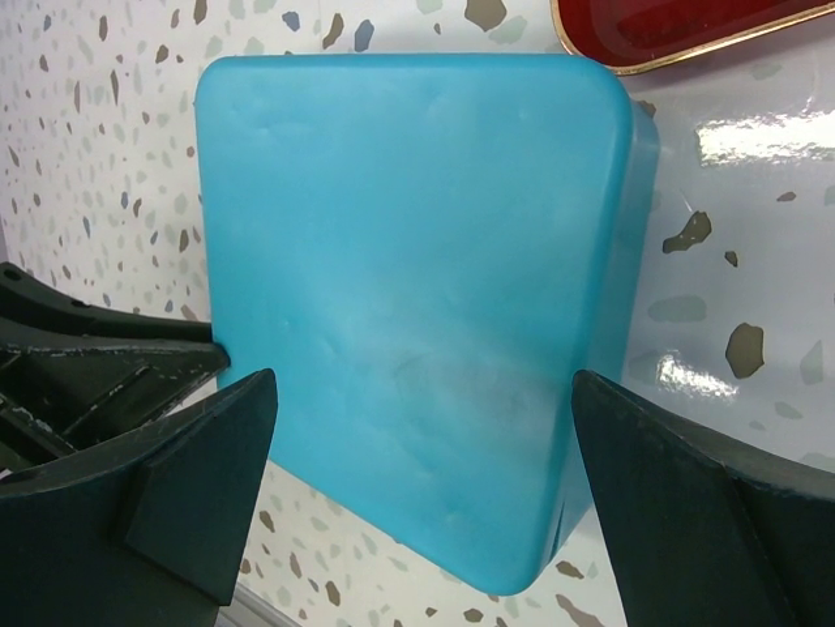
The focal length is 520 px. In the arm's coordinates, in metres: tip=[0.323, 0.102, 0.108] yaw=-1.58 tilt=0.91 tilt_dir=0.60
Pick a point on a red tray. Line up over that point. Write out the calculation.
Red tray: pixel (633, 35)
Going straight down, the gripper lands at: (476, 362)
Error right in the image ≈ 0.028 m
Error up in the image ≈ 0.114 m
Image right, in the arm's axes = (cos(yaw), sin(yaw)) = (cos(-1.58), sin(-1.58)) = (-0.009, -1.000)
Image up, in the arm's axes = (-sin(yaw), cos(yaw)) = (1.000, -0.009)
Move = error right × image right + error up × image up = 0.028 × (-0.009, -1.000) + 0.114 × (1.000, -0.009) = (0.114, -0.029) m
New position = tip + move = (0.323, 0.102) + (0.114, -0.029) = (0.437, 0.073) m
Length of the move = √(0.114² + (-0.029)²) = 0.118 m
Lined up before the move (within 0.02 m)? 0.118 ≥ 0.02, so no
